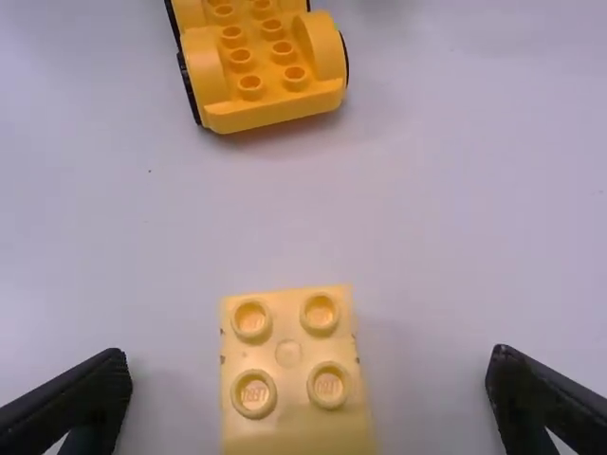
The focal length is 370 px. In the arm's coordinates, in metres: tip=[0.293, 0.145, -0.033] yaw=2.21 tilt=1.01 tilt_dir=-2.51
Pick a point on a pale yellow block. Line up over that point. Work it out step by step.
Pale yellow block: pixel (287, 379)
Spot straight below the gripper: (307, 368)
Gap right in the picture ≈ -0.004 m
Gap up in the picture ≈ -0.006 m
Picture right, in the arm's axes = (cos(yaw), sin(yaw)) = (cos(2.21), sin(2.21)) = (-0.597, 0.803)
Picture up, in the arm's axes = (-sin(yaw), cos(yaw)) = (-0.803, -0.597)
Move = gap right · picture right + gap up · picture up = -0.004 · (-0.597, 0.803) + (-0.006) · (-0.803, -0.597) = (0.007, 0.000) m
Target = tip + move = (0.293, 0.145) + (0.007, 0.000) = (0.300, 0.145) m
Distance to move = √(0.007² + 0.000²) = 0.007 m
Lined up already (within 0.02 m)? 0.007 < 0.02, so yes
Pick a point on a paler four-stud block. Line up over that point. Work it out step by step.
Paler four-stud block: pixel (289, 408)
Spot straight below the gripper: (307, 368)
Gap right in the picture ≈ -0.003 m
Gap up in the picture ≈ -0.011 m
Picture right, in the arm's axes = (cos(yaw), sin(yaw)) = (cos(2.21), sin(2.21)) = (-0.597, 0.803)
Picture up, in the arm's axes = (-sin(yaw), cos(yaw)) = (-0.803, -0.597)
Move = gap right · picture right + gap up · picture up = -0.003 · (-0.597, 0.803) + (-0.011) · (-0.803, -0.597) = (0.011, 0.004) m
Target = tip + move = (0.293, 0.145) + (0.011, 0.004) = (0.304, 0.149) m
Distance to move = √(0.011² + 0.004²) = 0.012 m
Lined up already (within 0.02 m)? 0.012 < 0.02, so yes
